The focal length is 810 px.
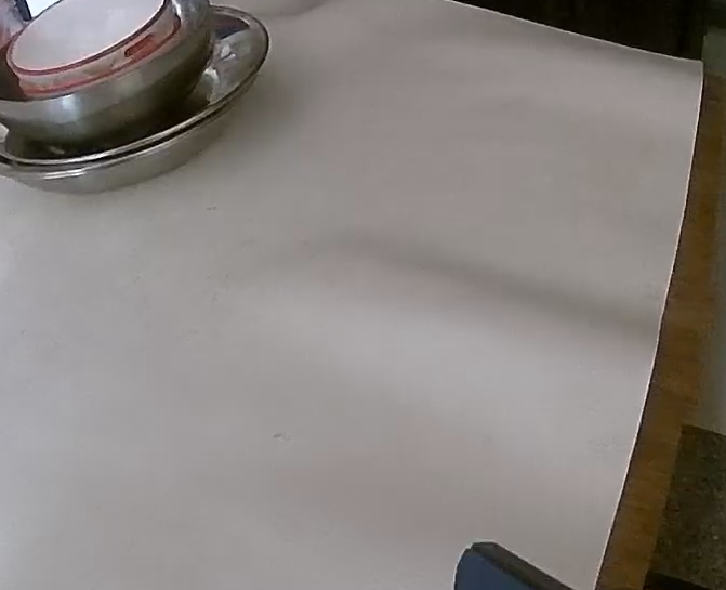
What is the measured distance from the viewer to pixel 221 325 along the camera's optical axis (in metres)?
0.302

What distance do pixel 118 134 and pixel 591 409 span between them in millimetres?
240

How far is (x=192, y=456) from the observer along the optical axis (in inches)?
10.27

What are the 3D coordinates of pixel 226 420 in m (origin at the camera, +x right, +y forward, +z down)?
(-0.046, 0.270, 0.043)

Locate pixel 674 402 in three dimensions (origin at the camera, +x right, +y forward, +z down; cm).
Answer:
(10.9, 26.2, 3.5)

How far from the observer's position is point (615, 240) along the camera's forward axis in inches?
12.60

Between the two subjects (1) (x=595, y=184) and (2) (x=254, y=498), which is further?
(1) (x=595, y=184)

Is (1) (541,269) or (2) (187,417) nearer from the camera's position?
(2) (187,417)

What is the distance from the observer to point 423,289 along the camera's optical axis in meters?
0.307

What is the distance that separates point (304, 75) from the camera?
16.85 inches

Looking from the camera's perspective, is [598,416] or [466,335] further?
[466,335]

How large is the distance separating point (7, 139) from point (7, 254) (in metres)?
0.066

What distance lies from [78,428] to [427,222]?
0.537ft

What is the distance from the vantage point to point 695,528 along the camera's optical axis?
0.890 m

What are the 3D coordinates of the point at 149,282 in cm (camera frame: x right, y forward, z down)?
(-8.8, 32.4, -0.6)

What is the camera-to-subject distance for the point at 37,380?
290mm

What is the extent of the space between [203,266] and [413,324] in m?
0.093

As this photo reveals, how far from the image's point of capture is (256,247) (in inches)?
13.08

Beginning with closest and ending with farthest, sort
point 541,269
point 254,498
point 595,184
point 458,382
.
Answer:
point 254,498 → point 458,382 → point 541,269 → point 595,184

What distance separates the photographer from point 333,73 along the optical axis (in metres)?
0.427

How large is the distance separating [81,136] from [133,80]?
0.037 metres

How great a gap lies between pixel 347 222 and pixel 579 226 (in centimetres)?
9.8

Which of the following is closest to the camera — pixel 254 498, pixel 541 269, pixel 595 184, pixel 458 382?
pixel 254 498
